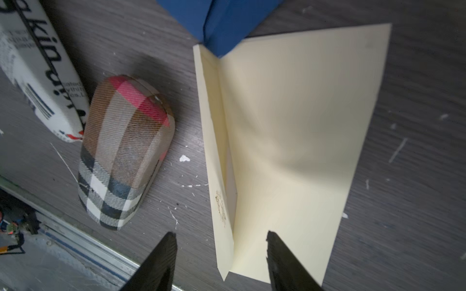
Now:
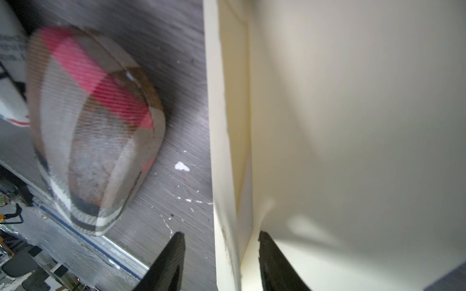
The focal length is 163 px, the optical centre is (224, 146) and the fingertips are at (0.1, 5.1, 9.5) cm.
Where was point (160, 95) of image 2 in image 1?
[171, 108]
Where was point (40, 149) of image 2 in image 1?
[91, 151]
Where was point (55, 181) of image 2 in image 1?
[97, 174]
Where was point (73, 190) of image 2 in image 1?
[113, 176]
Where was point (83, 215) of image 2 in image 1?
[115, 200]
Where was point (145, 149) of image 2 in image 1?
[165, 139]
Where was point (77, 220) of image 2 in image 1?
[107, 208]
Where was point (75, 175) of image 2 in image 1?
[118, 162]
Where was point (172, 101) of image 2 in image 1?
[177, 113]
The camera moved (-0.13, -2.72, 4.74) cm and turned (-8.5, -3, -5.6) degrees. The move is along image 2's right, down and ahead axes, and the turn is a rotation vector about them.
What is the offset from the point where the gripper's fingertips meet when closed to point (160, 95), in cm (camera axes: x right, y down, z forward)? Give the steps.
Same point in image 1: (171, 108)
Lens distortion: small
With the camera's turn undone = (171, 108) rotated by (8.5, 3, 5.6) degrees = (183, 77)
Parallax in x = 183 - 160 = 23 px
Pixels from centre = 183 - 224 = -41 px
Depth = (focal length · move right - pixels from centre · move ahead) / parallax = (163 · (-0.13) - (-41) · 4.74) / 23 = (-21.19 - (-194.34)) / 23 = 173.15 / 23 = 7.5 cm
Right of the camera ≈ -2.9 cm
Down from the camera ≈ -2.2 cm
From the fingertips = (right, down, depth) - fingertips = (-2.9, -2.2, 7.5) - (0.1, 5.1, 9.5) = (-3.0, -7.3, -2.0) cm
Between the fingers? no
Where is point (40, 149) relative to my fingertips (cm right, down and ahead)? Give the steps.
Same point in image 1: (91, 151)
Lens distortion: small
With the camera's turn undone = (91, 151) rotated by (8.5, 3, 5.6) degrees = (104, 115)
Parallax in x = 104 - 40 = 64 px
Pixels from centre = 104 - 224 = -120 px
Depth = (focal length · move right - pixels from centre · move ahead) / parallax = (163 · (-0.13) - (-120) · 4.74) / 64 = (-21.19 - (-568.8)) / 64 = 547.61 / 64 = 8.6 cm
Right of the camera = (x - centre x) · depth / focal length = (40 - 224) · 8.6 / 163 = -9.7 cm
Down from the camera = (y - centre y) · depth / focal length = (149 - 146) · 8.6 / 163 = 0.2 cm
From the fingertips = (right, down, depth) - fingertips = (-9.7, 0.2, 8.6) - (0.1, 5.1, 9.5) = (-9.8, -4.9, -0.9) cm
Between the fingers? no
